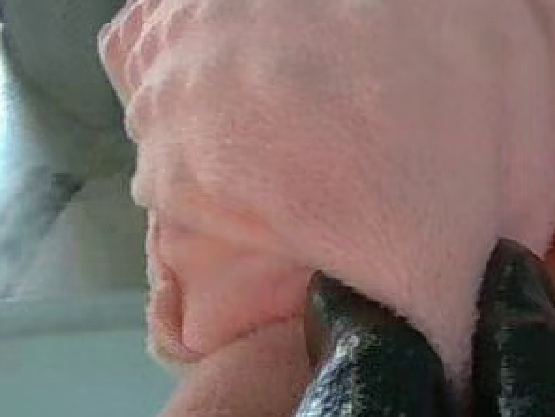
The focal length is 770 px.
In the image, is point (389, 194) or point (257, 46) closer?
point (389, 194)

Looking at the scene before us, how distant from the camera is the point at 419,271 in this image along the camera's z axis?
0.254 ft

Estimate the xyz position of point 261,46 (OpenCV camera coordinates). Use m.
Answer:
(-0.002, -0.022, 0.107)

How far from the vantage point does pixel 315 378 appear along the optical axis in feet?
0.24

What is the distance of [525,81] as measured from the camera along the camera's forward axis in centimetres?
10.4

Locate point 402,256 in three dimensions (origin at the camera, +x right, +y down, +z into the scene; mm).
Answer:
(13, 5, 79)

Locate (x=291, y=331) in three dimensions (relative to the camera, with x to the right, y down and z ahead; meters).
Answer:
(0.002, 0.016, 0.098)

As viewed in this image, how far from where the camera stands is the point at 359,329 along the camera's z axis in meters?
0.07

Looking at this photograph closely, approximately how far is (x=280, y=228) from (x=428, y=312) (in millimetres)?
24

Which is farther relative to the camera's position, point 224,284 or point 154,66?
point 154,66

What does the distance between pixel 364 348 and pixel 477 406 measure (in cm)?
1.2

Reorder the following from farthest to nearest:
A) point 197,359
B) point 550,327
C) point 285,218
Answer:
point 197,359 > point 285,218 > point 550,327

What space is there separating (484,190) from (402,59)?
0.070 ft

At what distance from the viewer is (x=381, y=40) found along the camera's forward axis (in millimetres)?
101

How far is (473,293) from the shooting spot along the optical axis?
0.254 feet

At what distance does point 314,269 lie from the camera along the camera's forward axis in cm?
9.1

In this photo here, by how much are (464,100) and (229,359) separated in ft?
0.15

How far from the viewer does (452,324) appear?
0.07 metres

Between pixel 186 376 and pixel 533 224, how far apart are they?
53 mm

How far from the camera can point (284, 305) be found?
98 mm

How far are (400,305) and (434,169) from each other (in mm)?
18

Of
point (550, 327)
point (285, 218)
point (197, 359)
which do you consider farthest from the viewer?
point (197, 359)

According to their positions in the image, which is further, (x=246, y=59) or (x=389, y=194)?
(x=246, y=59)
